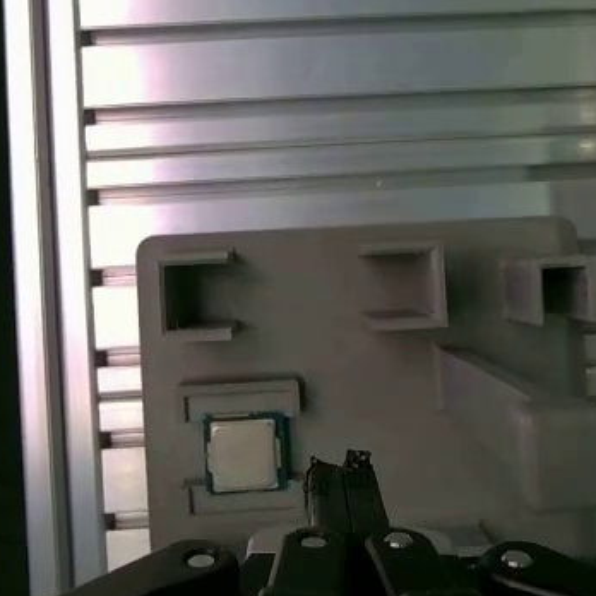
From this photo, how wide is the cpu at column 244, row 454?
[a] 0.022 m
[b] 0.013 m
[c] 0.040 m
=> [c]
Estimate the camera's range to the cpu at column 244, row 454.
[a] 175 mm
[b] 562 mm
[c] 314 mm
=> [c]
